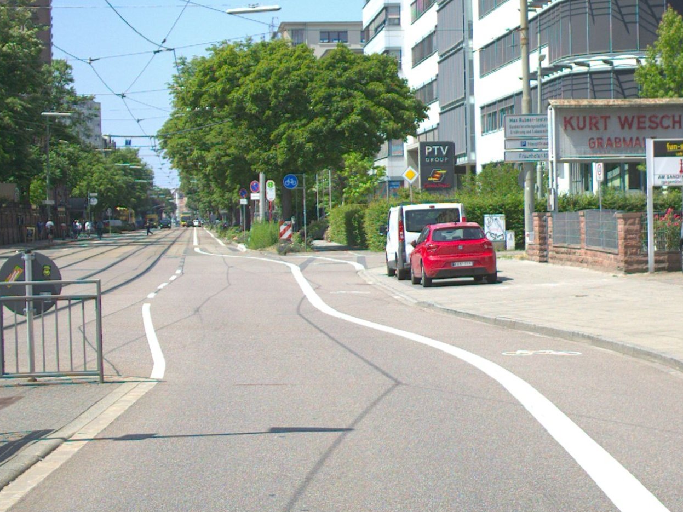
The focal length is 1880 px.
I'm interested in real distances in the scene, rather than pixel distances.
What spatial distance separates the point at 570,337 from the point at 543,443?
12.2 meters

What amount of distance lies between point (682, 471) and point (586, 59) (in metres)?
67.6

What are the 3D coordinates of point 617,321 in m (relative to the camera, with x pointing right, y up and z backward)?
(3.80, -0.89, -25.80)

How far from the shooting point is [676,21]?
7243cm

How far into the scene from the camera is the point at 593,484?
1062cm

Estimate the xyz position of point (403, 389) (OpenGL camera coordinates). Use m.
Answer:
(0.55, -1.17, -16.61)

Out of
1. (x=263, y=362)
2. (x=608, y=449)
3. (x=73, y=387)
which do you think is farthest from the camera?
(x=263, y=362)

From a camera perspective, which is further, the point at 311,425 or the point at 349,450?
the point at 311,425

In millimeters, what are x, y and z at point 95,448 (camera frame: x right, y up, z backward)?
(-1606, -1249, -12349)

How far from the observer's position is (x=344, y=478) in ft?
35.4

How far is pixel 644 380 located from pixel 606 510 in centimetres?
802

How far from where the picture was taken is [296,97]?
3138 inches

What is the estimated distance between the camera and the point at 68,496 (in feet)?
33.2

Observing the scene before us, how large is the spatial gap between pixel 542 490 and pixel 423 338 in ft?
46.2

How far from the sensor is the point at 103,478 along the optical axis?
10.8 m

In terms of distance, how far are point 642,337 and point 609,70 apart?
5466cm

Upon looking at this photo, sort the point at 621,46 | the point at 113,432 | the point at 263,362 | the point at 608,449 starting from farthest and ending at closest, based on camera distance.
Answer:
the point at 621,46 > the point at 263,362 > the point at 113,432 > the point at 608,449

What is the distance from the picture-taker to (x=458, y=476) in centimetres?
1088

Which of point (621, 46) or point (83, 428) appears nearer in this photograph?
point (83, 428)

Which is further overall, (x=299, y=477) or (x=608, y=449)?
(x=608, y=449)

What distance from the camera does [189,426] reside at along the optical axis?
44.8ft

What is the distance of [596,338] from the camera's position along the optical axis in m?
23.4

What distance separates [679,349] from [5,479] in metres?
11.1
